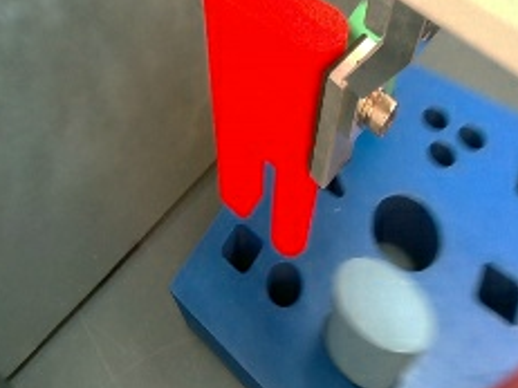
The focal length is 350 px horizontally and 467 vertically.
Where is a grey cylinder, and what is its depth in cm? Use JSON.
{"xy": [380, 319], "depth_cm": 15.1}
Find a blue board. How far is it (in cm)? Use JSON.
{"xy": [456, 187], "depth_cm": 23.5}
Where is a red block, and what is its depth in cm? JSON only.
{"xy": [272, 43], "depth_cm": 11.1}
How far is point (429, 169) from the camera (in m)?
0.24
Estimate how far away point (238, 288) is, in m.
0.22
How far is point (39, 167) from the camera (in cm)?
25.4
